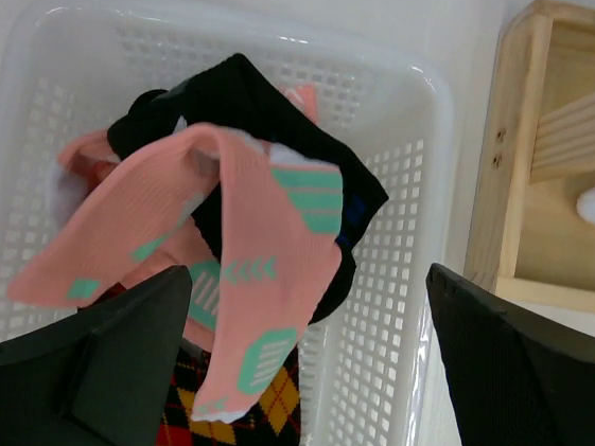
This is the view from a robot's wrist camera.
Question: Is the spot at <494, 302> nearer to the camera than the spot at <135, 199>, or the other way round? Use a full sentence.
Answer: When the spot at <135, 199> and the spot at <494, 302> are compared by distance to the camera, the closer is the spot at <494, 302>.

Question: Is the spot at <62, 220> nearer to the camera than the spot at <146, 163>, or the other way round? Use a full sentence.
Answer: When the spot at <146, 163> and the spot at <62, 220> are compared by distance to the camera, the closer is the spot at <146, 163>.

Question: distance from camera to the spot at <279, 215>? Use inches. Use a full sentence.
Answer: Measured from the camera, the spot at <279, 215> is 9.3 inches away.

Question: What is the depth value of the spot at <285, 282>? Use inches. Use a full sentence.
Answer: The spot at <285, 282> sits 9.7 inches from the camera.

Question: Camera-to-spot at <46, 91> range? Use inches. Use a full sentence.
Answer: The spot at <46, 91> is at a depth of 9.8 inches.

